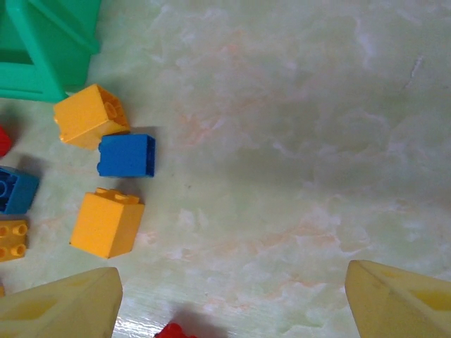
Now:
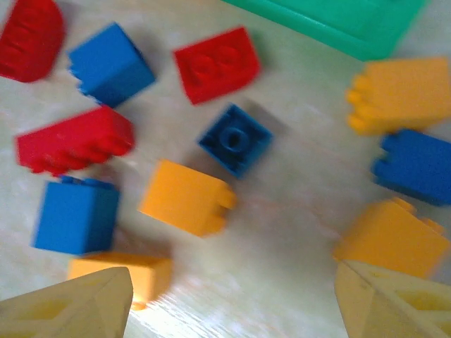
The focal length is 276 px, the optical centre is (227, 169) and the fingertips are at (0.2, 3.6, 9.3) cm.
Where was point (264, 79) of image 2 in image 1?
[26, 134]
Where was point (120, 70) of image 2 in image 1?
out of view
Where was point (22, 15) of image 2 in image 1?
out of view
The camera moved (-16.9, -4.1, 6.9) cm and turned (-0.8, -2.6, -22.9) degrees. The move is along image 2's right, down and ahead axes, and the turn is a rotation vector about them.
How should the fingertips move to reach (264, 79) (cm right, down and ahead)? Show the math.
In image 1: (26, 134)
Lens distortion: small
Corrected for the turn = (26, 134) rotated by (0.8, 2.6, 22.9) degrees = (73, 60)
Shift in x = 73 − 264 = -191 px
Pixels from centre = 73 − 227 = -154 px
Depth = (focal length × move right − pixels from centre × move ahead) / shift = (276 × (-16.9) − (-154) × 6.9) / (-191) = (-4664.4 − (-1062.6)) / (-191) = -3601.8 / (-191) = 18.9 cm
Right of the camera = (x − centre x) × depth / focal length = (264 − 227) × 18.9 / 276 = 2.5 cm
Down from the camera = (y − centre y) × depth / focal length = (79 − 169) × 18.9 / 276 = -6.2 cm
Offset = (right, down, depth) − fingertips = (2.5, -6.2, 18.9) − (0.2, 3.6, 9.3) = (2.3, -9.8, 9.6) cm
Would the fingertips close on that exact spot? no
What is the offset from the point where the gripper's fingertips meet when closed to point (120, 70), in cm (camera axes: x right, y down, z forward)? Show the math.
In image 1: out of view, so can't triangulate
Estimated depth ≈ 16.7 cm
Right of the camera = (x − centre x) × depth / focal length = (120 − 227) × 16.7 / 276 = -6.5 cm
Down from the camera = (y − centre y) × depth / focal length = (70 − 169) × 16.7 / 276 = -6.0 cm
Offset = (right, down, depth) − fingertips = (-6.5, -6.0, 16.7) − (0.2, 3.6, 9.3) = (-6.7, -9.6, 7.4) cm
Would the fingertips close on that exact spot? no
